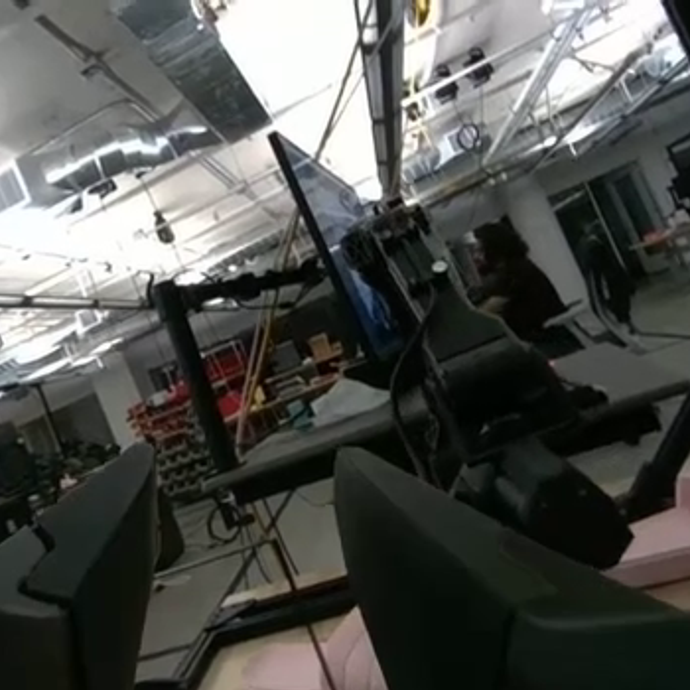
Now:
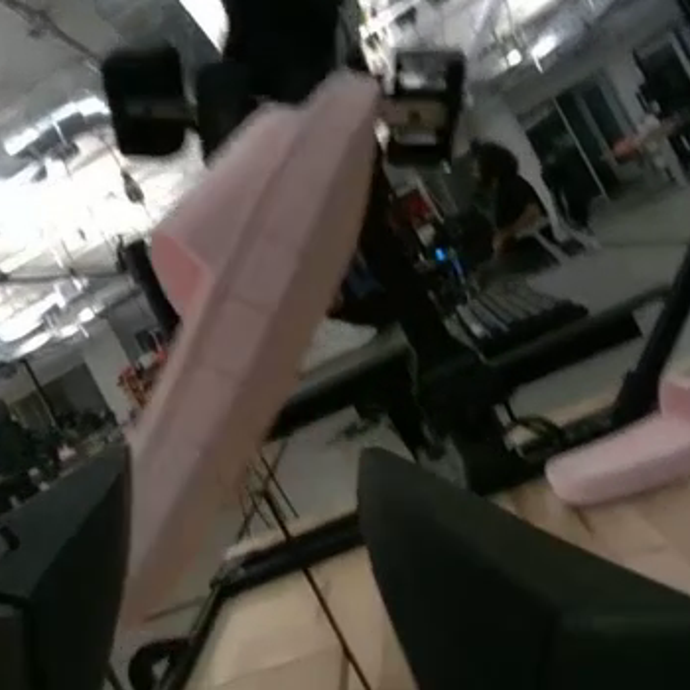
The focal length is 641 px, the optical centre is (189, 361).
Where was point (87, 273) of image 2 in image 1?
[110, 305]
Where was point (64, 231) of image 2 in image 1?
[91, 262]
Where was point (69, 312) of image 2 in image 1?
[87, 341]
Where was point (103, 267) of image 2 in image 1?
[126, 300]
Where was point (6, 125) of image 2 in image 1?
[50, 155]
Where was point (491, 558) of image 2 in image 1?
on the gripper
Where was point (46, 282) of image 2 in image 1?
[68, 310]
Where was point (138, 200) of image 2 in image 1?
[168, 240]
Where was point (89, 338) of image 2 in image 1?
[103, 369]
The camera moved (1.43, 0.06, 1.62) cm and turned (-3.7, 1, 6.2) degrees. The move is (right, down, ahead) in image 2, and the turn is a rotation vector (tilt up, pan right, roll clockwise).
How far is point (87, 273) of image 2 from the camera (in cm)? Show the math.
Match in image 1: (110, 305)
Lens distortion: small
With the camera's turn undone = (110, 305) rotated by (3.7, -1, -6.2) degrees = (90, 272)
Parallax in x = 90 - 87 = 3 px, too small to triangulate
Depth by eye ≈ 463.9 cm
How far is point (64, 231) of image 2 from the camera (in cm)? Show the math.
Match in image 1: (91, 262)
Lens distortion: small
With the camera's turn undone = (91, 262) rotated by (3.7, -1, -6.2) degrees = (66, 231)
Parallax in x = 66 - 64 = 2 px, too small to triangulate
Depth by eye ≈ 461.6 cm
